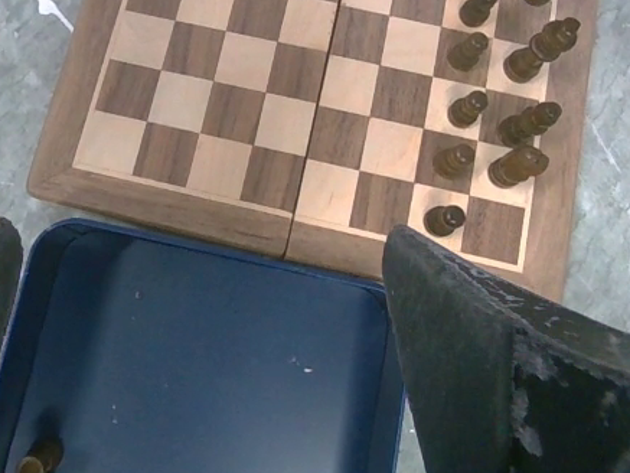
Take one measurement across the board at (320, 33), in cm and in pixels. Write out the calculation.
Actual size ≈ 28.6 cm
Edge pixels: (84, 4), (588, 67)
Size in the image = √((588 − 84)² + (67 − 4)²) = 508 px
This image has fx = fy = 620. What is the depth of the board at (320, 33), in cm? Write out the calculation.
Distance from the camera = focal length × actual size / size in the image = 620 × 28.6 / 508 = 34.9 cm
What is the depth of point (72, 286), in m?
0.344
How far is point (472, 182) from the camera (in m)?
0.331
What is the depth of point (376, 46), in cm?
34.8
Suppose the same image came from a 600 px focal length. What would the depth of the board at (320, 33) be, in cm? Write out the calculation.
Distance from the camera = focal length × actual size / size in the image = 600 × 28.6 / 508 = 33.8 cm
